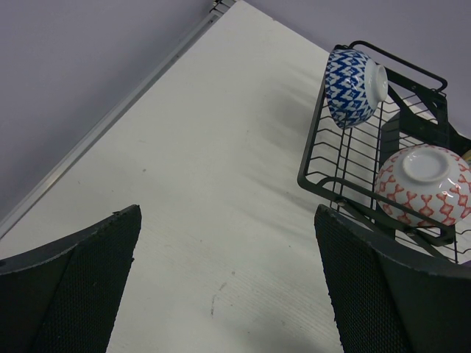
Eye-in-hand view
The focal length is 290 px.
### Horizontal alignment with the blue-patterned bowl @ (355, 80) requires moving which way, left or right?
Looks like right.

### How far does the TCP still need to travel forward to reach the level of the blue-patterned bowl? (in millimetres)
Something like 256 mm.

